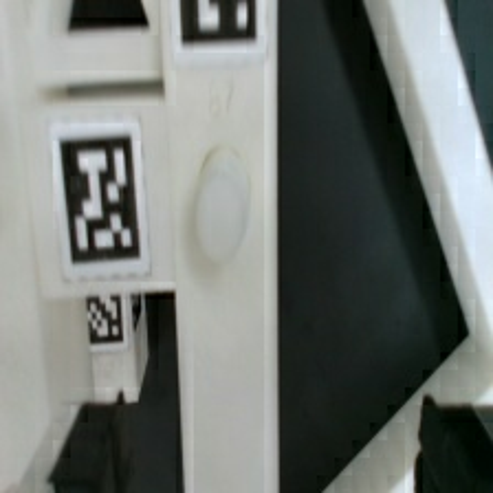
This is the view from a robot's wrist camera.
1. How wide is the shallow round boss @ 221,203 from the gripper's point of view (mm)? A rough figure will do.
Something like 13 mm.
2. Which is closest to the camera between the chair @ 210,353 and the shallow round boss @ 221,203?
It's the shallow round boss.
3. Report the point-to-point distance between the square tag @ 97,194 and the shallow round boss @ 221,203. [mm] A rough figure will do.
Around 39 mm.
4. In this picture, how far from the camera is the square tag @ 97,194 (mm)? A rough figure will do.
98 mm.
